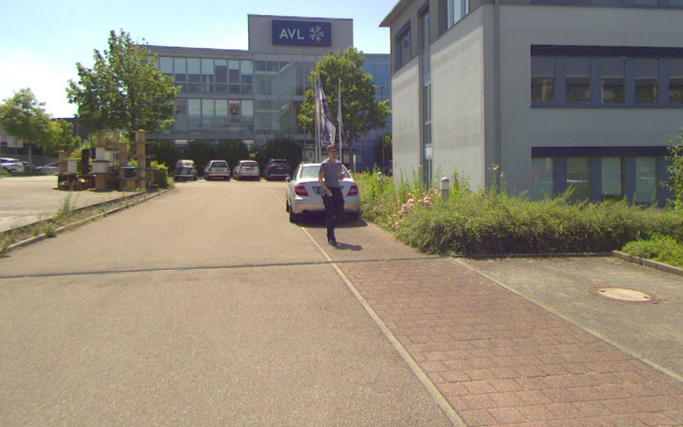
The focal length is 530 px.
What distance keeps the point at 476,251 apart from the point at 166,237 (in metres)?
6.06

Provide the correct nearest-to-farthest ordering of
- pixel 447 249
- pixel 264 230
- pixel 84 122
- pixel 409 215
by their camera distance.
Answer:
pixel 447 249 < pixel 409 215 < pixel 264 230 < pixel 84 122

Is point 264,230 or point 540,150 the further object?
point 540,150

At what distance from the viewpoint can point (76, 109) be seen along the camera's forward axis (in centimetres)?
3700

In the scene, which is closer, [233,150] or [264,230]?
[264,230]

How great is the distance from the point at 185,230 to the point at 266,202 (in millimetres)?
7471

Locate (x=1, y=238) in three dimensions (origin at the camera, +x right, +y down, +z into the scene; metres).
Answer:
(-5.63, 0.39, 8.83)

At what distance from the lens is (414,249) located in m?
8.92

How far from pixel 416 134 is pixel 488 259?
17525 mm

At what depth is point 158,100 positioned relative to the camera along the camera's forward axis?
3766 cm

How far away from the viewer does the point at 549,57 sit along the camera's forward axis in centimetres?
1708

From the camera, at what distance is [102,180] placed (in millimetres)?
25450

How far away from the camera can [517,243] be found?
28.9 feet

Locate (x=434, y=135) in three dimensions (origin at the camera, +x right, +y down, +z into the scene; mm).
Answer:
(3919, -3164, 22134)

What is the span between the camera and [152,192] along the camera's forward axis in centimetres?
2447

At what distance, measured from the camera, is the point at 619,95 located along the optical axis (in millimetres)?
17419

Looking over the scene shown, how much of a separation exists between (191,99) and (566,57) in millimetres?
37426

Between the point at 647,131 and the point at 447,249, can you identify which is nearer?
the point at 447,249

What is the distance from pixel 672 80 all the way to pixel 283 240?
15.1 m

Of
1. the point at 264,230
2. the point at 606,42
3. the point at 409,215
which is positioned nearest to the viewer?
the point at 409,215

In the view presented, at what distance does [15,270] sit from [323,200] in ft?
16.0

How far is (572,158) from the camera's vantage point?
1746 centimetres

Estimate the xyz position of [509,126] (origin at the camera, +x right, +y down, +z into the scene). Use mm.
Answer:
(5389, -2666, 16827)
